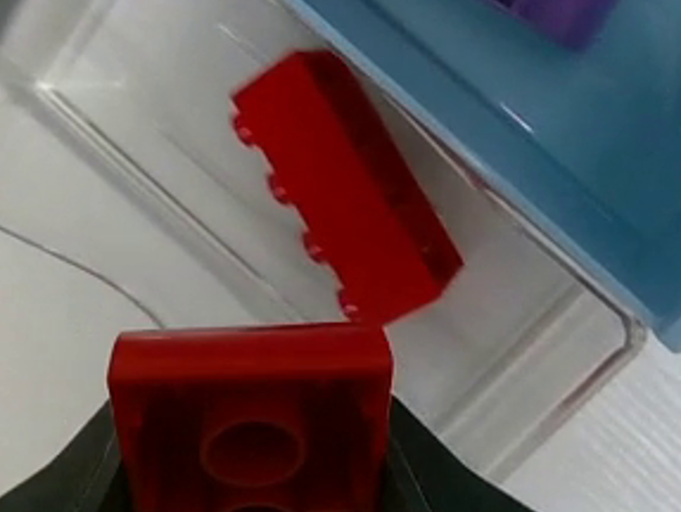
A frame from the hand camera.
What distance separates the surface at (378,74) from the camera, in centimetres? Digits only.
16.3
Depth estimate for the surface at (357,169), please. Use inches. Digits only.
8.1
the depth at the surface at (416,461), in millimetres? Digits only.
111
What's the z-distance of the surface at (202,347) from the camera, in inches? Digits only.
4.4
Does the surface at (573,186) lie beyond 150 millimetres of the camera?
Yes
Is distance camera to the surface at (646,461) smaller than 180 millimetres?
No
